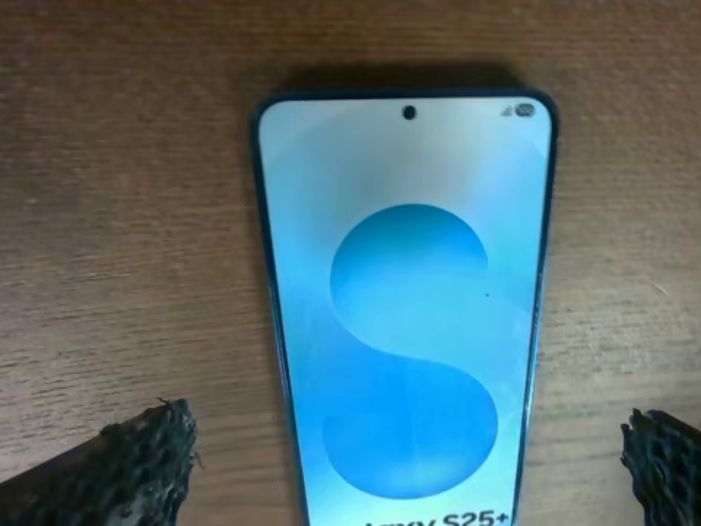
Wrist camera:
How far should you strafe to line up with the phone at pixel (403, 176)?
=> 0.003m to the left
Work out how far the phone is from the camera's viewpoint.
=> 0.120m
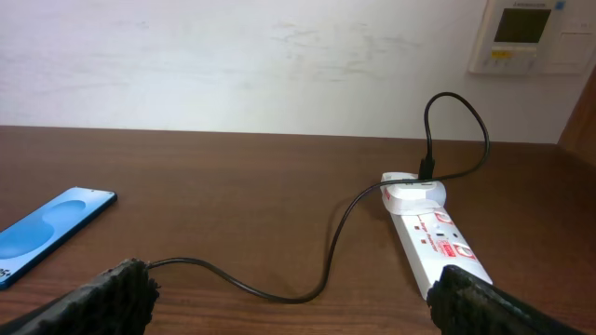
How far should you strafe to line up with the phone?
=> 0.289m to the left
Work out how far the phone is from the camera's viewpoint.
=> 0.335m
